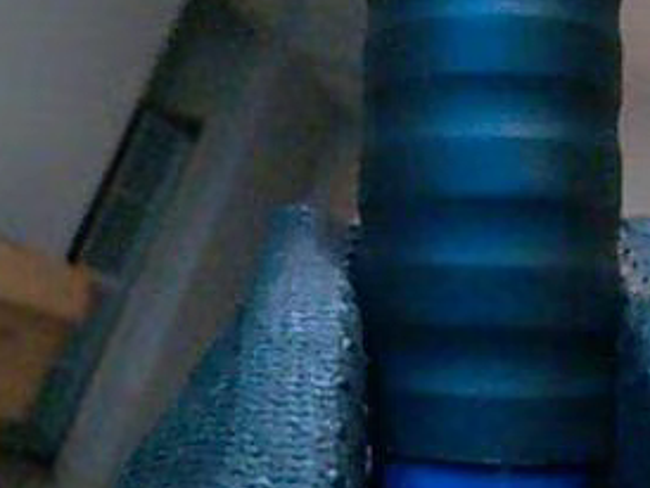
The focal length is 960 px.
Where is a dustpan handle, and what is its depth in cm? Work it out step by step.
Position in the image: (492, 252)
Edges: (362, 178), (621, 181)
Size in pixels = sqrt((621 - 362)^2 + (181 - 178)^2) = 259 px
True size: about 2.3 cm
Distance from the camera = focal length * true size / size in pixels = 960 * 2.3 / 259 = 8.5 cm
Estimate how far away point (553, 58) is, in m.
0.08
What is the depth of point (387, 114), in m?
0.09
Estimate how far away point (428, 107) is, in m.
0.08
